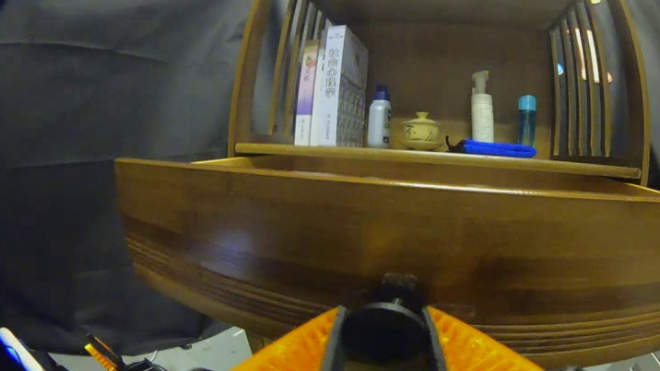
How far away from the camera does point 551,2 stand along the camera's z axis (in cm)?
35.9

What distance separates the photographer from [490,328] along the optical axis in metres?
0.142

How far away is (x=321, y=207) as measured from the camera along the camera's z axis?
0.534ft

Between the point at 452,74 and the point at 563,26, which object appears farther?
the point at 452,74

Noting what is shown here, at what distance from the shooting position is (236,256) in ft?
0.650

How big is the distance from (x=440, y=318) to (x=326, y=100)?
445mm

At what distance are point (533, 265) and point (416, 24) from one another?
2.313 feet

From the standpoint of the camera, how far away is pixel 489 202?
0.421ft

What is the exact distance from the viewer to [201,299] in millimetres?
231

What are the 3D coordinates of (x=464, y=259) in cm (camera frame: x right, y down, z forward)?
(6.8, 4.4, 14.0)

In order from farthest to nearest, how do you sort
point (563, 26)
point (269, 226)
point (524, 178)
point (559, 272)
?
point (563, 26) > point (524, 178) > point (269, 226) > point (559, 272)

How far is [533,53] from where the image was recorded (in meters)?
0.517

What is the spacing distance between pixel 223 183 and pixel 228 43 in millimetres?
1052

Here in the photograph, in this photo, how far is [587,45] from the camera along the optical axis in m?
0.308

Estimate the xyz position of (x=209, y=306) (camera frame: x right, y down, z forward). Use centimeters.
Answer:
(-10.9, 11.7, 22.9)

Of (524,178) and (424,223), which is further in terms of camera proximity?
(524,178)

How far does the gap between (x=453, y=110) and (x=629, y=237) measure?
0.574 meters

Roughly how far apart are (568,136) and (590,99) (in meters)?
0.126

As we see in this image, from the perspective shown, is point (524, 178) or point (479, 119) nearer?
point (524, 178)

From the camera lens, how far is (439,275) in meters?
0.147

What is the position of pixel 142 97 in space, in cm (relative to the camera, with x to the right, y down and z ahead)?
(-60.7, -31.0, 78.0)

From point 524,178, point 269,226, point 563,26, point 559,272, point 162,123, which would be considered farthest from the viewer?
point 162,123

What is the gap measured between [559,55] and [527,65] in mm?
90
